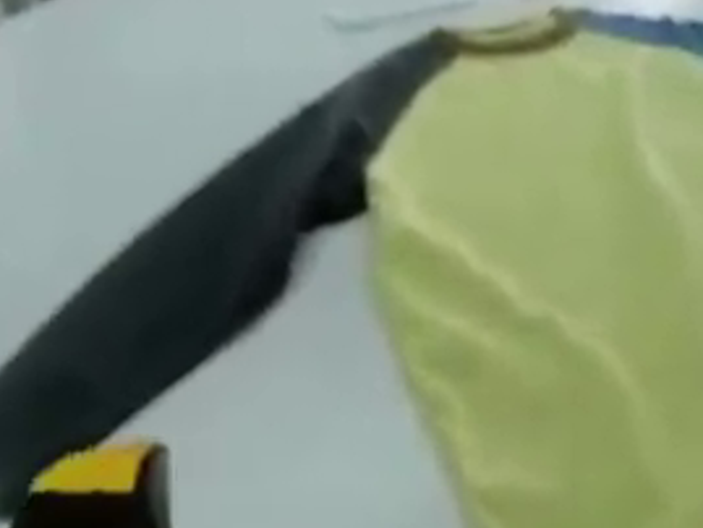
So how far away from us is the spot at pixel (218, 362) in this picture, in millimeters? About 258 mm.
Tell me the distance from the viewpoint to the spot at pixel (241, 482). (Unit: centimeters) About 21.4 cm.
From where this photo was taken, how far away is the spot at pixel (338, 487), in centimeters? About 20.6 cm.
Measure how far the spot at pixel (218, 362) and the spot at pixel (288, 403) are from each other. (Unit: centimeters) About 4.4 cm.
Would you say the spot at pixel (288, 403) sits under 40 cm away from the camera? Yes.
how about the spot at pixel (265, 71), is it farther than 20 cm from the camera Yes.
